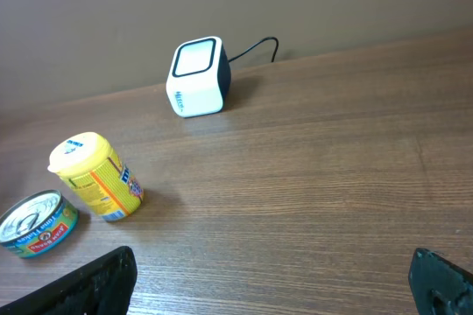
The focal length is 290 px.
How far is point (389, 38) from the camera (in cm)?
53.2
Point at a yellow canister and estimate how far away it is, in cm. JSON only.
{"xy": [88, 165], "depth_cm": 27.6}
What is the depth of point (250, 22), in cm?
54.9
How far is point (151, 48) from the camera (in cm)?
61.0
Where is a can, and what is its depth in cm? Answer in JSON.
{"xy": [35, 224], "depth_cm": 30.4}
